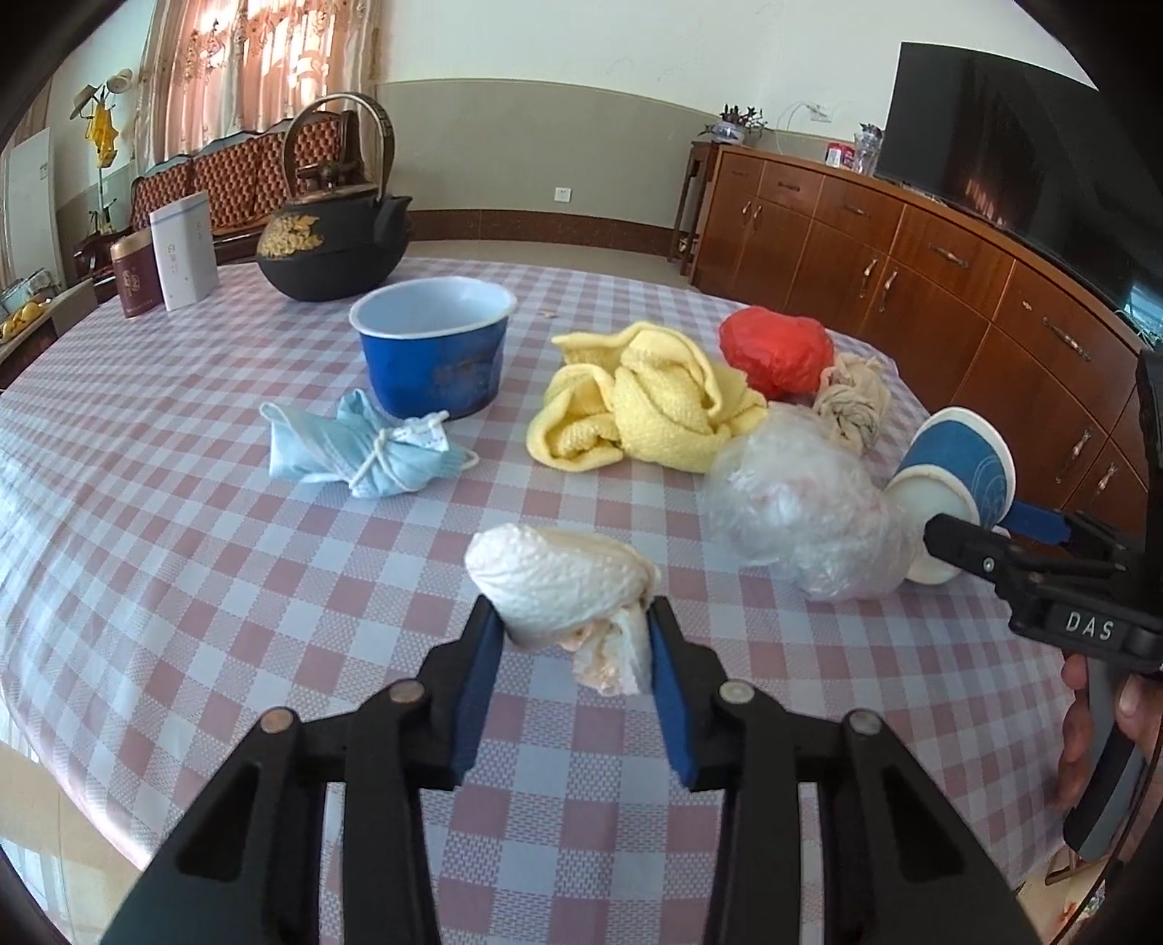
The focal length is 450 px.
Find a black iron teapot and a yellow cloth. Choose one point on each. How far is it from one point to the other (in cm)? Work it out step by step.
Black iron teapot: at (333, 240), depth ≈ 27.1 cm
Yellow cloth: at (640, 392), depth ≈ 17.5 cm
Gap across the image ≈ 26.5 cm
Depth gap = 27.1 − 17.5 = 9.6 cm
Straight-line distance = √(gap across the image² + depth gap²) = √(26.5² + 9.6²) = 28.2 cm
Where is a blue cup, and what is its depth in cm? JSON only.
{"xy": [434, 336], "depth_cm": 17.3}
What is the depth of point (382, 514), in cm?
16.5
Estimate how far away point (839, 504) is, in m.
0.134
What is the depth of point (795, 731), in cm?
6.9
